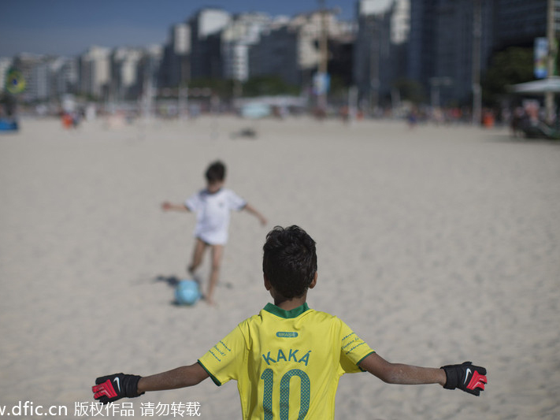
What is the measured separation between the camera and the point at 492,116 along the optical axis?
53.8m

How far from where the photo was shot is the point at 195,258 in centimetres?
613

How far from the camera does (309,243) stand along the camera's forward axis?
200cm

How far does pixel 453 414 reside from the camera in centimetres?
395

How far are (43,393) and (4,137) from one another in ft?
102

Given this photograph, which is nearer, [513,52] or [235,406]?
[235,406]

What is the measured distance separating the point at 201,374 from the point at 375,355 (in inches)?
22.8

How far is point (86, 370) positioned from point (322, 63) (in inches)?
2730

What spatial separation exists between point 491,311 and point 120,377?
4.71m

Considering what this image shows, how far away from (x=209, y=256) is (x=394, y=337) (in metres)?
3.56

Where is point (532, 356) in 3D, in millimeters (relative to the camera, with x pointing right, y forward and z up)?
(1963, 4832, -1141)

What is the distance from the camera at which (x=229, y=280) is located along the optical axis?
7.02 meters

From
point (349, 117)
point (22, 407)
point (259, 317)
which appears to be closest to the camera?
point (259, 317)

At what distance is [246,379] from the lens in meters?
2.07

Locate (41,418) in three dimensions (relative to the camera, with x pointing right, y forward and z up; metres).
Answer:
(-1.51, 3.87, -1.31)

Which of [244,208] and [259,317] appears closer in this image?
[259,317]

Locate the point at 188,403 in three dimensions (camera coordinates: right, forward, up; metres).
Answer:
(-0.61, 4.09, -1.29)

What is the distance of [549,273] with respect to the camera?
23.4 feet

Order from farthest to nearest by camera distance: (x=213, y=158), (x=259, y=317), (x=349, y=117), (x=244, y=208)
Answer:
1. (x=349, y=117)
2. (x=213, y=158)
3. (x=244, y=208)
4. (x=259, y=317)

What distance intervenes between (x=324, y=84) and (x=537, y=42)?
3701 cm

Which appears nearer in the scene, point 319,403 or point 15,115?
point 319,403

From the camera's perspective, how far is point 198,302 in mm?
6224

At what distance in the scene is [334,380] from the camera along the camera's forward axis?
210cm
